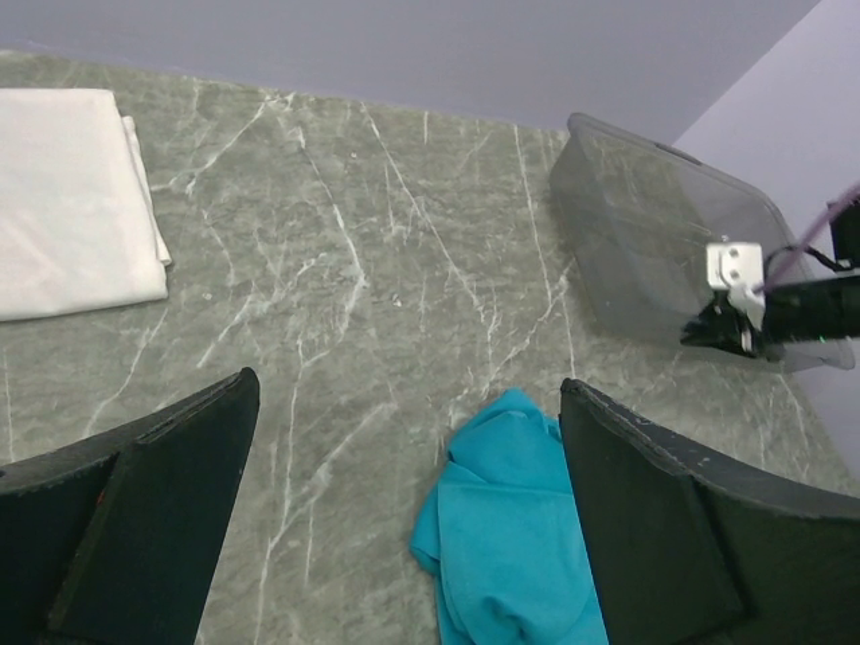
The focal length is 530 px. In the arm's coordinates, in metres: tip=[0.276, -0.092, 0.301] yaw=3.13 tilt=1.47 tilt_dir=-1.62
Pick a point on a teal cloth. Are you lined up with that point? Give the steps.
Teal cloth: pixel (497, 536)
Going straight down, the gripper lands at: (255, 554)
Offset right in the image ~ 0.162 m
Offset up in the image ~ 0.017 m
Image right, in the arm's axes = (cos(yaw), sin(yaw)) = (cos(3.13), sin(3.13)) = (-1.000, 0.012)
Image up, in the arm's axes = (-sin(yaw), cos(yaw)) = (-0.012, -1.000)
Move = offset right * image right + offset up * image up = 0.162 * (-1.000, 0.012) + 0.017 * (-0.012, -1.000) = (-0.162, -0.015) m
Goal = tip + move = (0.276, -0.092) + (-0.162, -0.015) = (0.114, -0.107) m
Length of the move = sqrt((-0.162)**2 + (-0.015)**2) = 0.163 m
Lined up (within 0.02 m)? 0.163 >= 0.02, so no
